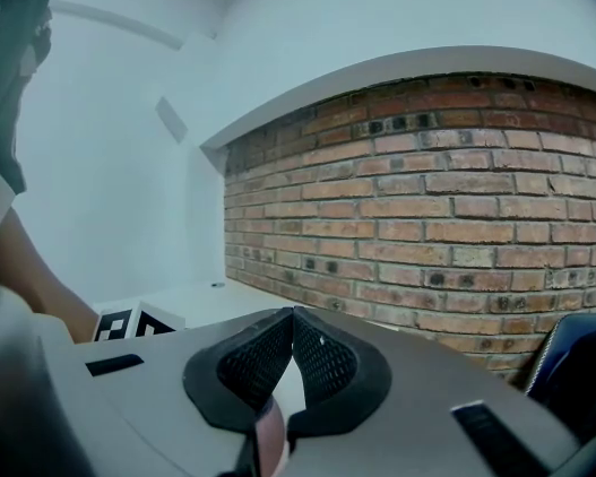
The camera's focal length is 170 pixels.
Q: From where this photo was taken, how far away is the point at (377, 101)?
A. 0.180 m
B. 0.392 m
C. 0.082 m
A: B
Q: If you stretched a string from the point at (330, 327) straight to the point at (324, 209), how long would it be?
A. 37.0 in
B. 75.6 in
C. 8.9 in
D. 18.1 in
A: D
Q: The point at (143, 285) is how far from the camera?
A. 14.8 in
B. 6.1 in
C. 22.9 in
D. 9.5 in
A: C
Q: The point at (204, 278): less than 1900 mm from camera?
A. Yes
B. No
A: A
